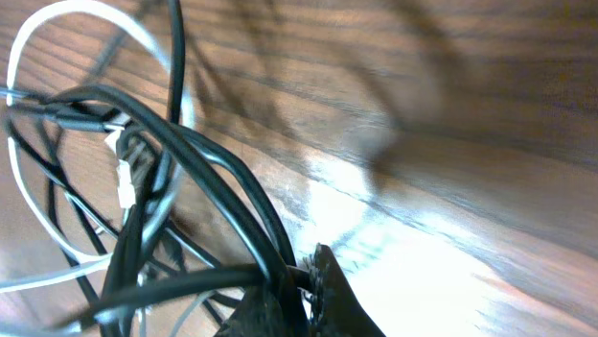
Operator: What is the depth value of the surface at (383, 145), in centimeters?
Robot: About 11.5 centimeters
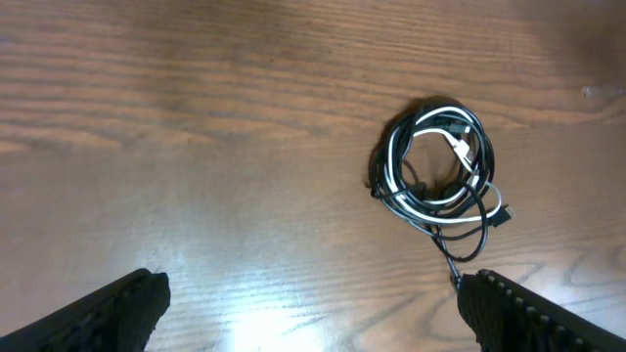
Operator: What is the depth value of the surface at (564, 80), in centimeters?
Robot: About 41.3 centimeters
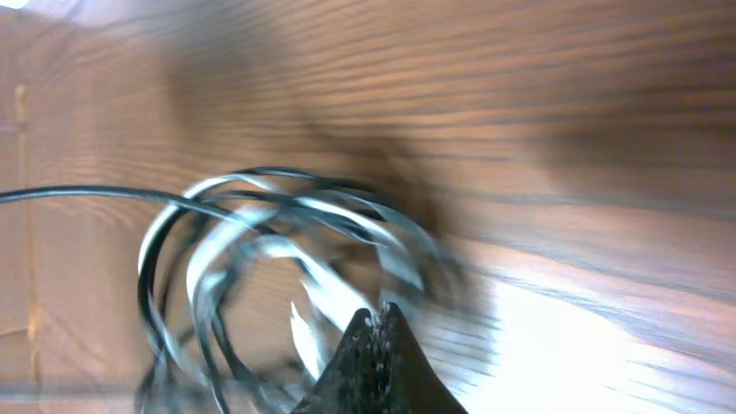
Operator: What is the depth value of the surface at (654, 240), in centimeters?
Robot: About 12.2 centimeters
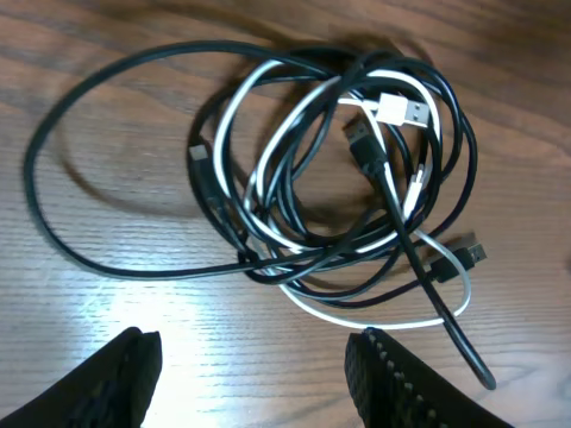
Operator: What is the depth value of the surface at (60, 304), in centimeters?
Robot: About 19.2 centimeters
